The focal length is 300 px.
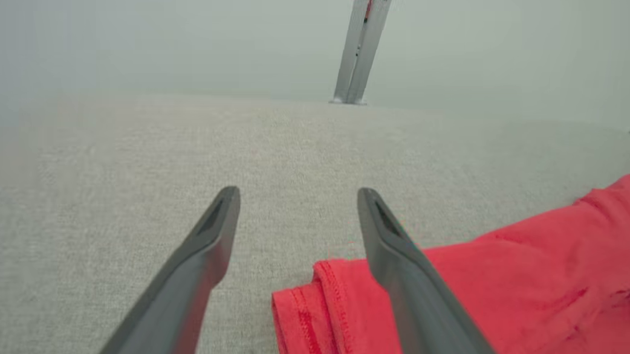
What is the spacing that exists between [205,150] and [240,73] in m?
0.439

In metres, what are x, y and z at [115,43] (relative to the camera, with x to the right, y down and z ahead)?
(-0.428, -0.289, 0.588)

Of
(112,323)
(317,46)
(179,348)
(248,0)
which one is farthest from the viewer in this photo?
(317,46)

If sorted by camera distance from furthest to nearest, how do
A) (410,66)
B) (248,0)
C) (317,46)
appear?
1. (410,66)
2. (317,46)
3. (248,0)

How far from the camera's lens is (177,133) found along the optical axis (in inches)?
12.35

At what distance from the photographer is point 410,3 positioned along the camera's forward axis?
641 millimetres

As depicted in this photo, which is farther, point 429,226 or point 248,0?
point 248,0

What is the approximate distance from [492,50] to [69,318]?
0.905 m

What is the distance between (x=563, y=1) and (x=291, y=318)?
2.991 feet

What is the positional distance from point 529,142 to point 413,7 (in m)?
0.395

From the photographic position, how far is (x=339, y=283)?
177 millimetres

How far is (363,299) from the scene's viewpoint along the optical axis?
0.175 m

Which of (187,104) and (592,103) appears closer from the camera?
(187,104)

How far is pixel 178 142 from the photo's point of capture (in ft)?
0.989

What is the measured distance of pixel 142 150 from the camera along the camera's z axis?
0.283 metres

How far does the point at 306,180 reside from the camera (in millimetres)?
284

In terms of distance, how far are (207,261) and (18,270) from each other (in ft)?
0.680

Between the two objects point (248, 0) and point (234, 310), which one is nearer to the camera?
point (234, 310)

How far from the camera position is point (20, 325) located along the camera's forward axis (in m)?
0.154

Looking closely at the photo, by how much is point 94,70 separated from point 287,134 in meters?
0.575

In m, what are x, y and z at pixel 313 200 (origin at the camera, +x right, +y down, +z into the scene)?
(-0.002, 0.021, 0.266)

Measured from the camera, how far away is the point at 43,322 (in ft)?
0.517

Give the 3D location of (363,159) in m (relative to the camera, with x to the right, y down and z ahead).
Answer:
(0.052, -0.020, 0.325)
